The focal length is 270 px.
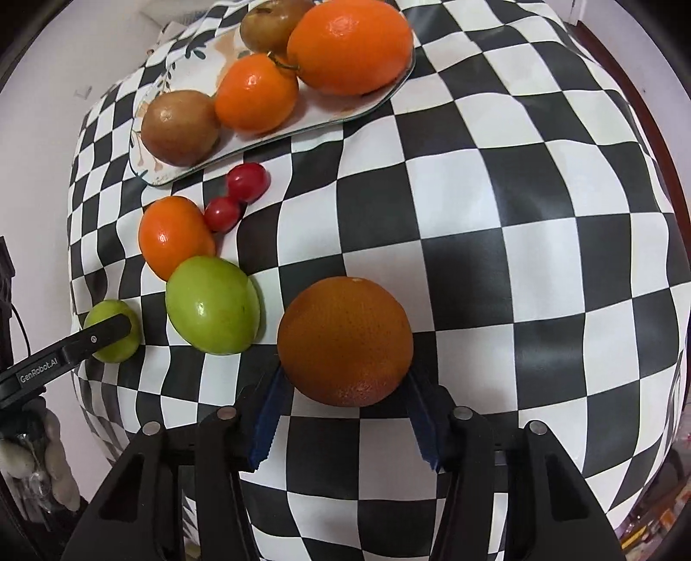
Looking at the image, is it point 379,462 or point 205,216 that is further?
point 205,216

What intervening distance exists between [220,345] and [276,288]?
44 mm

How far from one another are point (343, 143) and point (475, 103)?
86mm

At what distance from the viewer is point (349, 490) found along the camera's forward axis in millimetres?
110

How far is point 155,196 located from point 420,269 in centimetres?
22.6

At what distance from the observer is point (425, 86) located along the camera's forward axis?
0.418 ft

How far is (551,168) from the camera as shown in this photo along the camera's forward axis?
85mm

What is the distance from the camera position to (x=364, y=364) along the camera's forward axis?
87mm

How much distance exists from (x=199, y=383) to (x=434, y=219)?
6.58 inches

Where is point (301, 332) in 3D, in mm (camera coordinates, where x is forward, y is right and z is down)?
(94, -15, 14)

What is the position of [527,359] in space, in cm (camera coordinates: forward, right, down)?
(9.6, 8.3, 3.0)

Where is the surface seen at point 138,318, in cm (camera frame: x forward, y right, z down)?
(18.0, -17.7, 2.2)

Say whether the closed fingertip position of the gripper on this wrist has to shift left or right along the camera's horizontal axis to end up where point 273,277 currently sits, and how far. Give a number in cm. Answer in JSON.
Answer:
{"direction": "left", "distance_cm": 4.0}

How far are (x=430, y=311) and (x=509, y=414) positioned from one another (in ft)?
0.213

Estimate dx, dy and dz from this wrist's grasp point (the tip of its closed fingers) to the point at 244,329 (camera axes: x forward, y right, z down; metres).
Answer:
(0.004, -0.054, -0.017)

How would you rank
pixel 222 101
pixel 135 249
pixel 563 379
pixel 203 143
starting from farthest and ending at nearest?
pixel 135 249
pixel 203 143
pixel 222 101
pixel 563 379

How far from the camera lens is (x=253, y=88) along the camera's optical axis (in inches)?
4.74

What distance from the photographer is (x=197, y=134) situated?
5.59 inches

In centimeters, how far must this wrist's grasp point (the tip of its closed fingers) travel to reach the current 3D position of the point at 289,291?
4.9

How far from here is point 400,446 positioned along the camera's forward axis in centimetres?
10.8

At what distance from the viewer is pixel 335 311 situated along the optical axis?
0.300 feet

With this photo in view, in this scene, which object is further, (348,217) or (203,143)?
(203,143)

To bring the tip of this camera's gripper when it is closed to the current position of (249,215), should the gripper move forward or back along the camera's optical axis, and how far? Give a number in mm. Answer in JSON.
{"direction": "forward", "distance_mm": 33}

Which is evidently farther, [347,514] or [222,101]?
[222,101]

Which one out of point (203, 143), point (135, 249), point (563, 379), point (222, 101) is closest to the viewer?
point (563, 379)

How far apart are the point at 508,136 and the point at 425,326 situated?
10.5cm

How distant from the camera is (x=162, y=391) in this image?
154 millimetres
